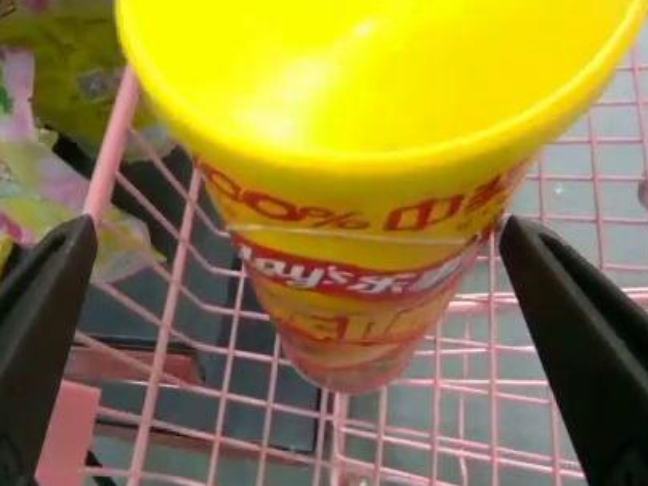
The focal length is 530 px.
> How far does the camera sit from the yellow-lidded red crisp can at (387, 154)?
6.4cm
> Quick one: depth of pixel (395, 236)?
8.3cm
> distance from camera to pixel (324, 268)?
9.7cm
